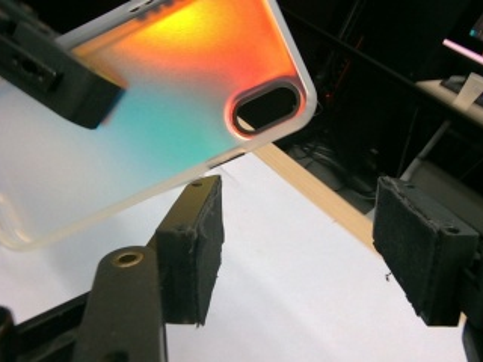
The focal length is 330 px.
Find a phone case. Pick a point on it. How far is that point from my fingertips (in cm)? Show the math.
Where the fingertips would meet: pixel (296, 199), depth ≈ 11.2 cm
Phone case: pixel (201, 56), depth ≈ 13.3 cm
Ahead = object depth − fingertip depth = 13.3 − 11.2 = 2.1 cm
Right of the fingertips ≈ -3.7 cm
Down from the fingertips ≈ -5.7 cm
Distance = √(ahead² + right² + down²) = √(2.1² + (-3.7)² + (-5.7)²) = 7.1 cm
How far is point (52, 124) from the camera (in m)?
0.141
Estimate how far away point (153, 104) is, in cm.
13.7
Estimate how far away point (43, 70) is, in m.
0.121
